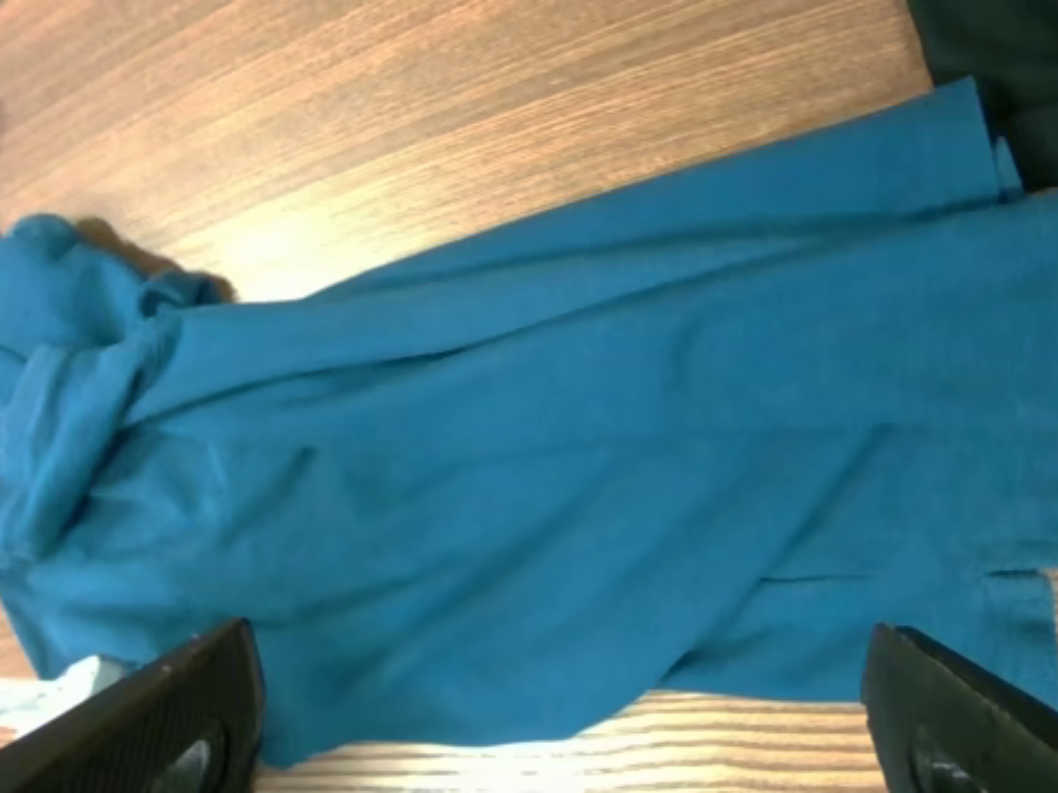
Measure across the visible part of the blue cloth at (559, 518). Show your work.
Actual size ≈ 25.8 cm
Opposite edges: (535, 215), (576, 729)
Size in pixels = sqrt((576 - 535)^2 + (729 - 215)^2) = 516 px
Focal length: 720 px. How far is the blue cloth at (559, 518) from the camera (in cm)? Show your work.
Distance from the camera = focal length * actual size / size in pixels = 720 * 25.8 / 516 = 36.0 cm
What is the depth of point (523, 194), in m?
0.373
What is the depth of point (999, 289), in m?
0.283
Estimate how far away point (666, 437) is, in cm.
33.9
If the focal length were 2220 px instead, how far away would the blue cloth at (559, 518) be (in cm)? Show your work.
Distance from the camera = focal length * actual size / size in pixels = 2220 * 25.8 / 516 = 111.0 cm
